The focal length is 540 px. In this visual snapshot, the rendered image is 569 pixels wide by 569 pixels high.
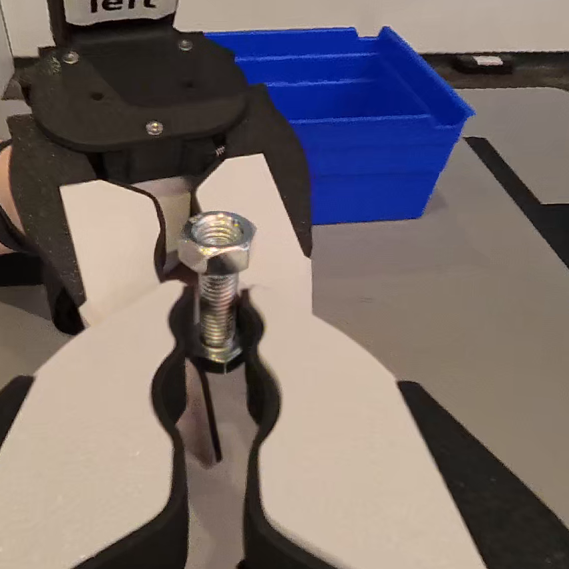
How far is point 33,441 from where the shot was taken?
0.075m

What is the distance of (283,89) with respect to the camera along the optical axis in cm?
60.7

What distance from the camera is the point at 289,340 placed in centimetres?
10.5

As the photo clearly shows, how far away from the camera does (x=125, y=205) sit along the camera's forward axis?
161mm

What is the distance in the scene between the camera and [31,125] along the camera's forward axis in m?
0.169

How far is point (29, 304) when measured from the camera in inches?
15.32

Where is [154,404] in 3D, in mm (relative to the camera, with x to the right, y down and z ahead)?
(-22, 20, 85)

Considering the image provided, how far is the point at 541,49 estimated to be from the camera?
3.119 meters

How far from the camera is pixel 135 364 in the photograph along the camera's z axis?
94mm

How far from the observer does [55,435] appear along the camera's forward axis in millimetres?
76
